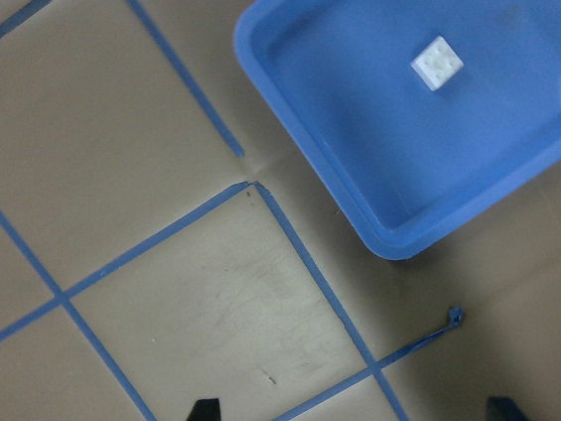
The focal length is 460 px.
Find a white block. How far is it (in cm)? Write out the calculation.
Location: (438, 64)
Endpoints: (421, 77), (452, 49)
Apparent size = sqrt((452 - 421)^2 + (77 - 49)^2) = 42 px
Actual size ≈ 3.7 cm
Distance from the camera = focal length * actual size / apparent size = 460 * 3.7 / 42 = 40.5 cm
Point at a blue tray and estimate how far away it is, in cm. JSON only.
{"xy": [413, 159], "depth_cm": 45.9}
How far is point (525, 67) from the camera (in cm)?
44.2
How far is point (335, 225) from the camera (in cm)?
47.8
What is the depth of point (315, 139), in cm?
45.3
